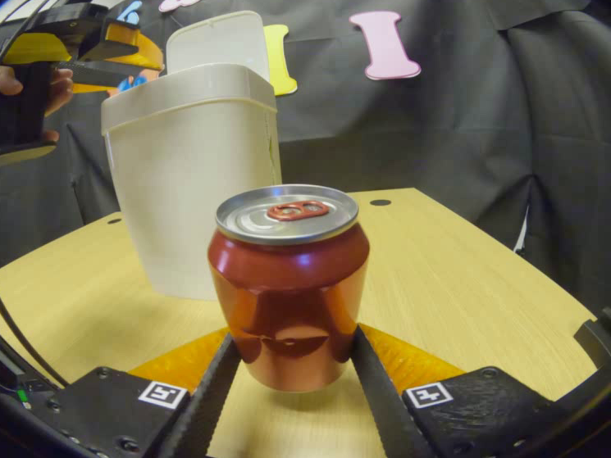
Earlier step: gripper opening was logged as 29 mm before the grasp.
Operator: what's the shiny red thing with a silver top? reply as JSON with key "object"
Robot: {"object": "drink can"}
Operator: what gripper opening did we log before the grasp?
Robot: The logged gripper opening was 29 mm.
Operator: Camera-wise, the can at pixel [289, 283] or the counter at pixel [452, 271], which is closer?
Robot: the can
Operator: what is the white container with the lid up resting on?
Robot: It's resting on the light wood-coloured table.
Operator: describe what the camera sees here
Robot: A gripper holds a red drink can over a light wood table, with a white lidded bin behind it, another gripper held at the upper left, and a black cloth backdrop with colourful cutouts.
